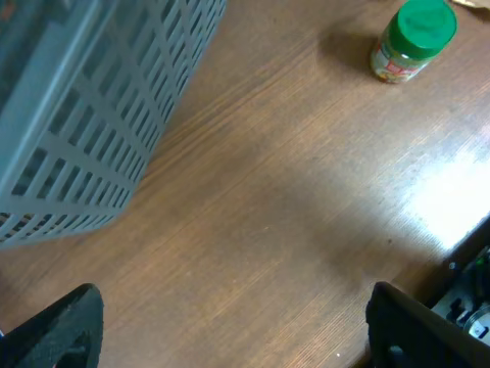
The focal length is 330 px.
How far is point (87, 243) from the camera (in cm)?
39.6
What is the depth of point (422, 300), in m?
0.390
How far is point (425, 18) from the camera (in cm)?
35.8
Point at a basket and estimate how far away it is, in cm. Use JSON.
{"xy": [55, 77], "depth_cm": 13.5}
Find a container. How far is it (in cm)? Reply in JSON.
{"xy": [423, 27], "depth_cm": 35.6}
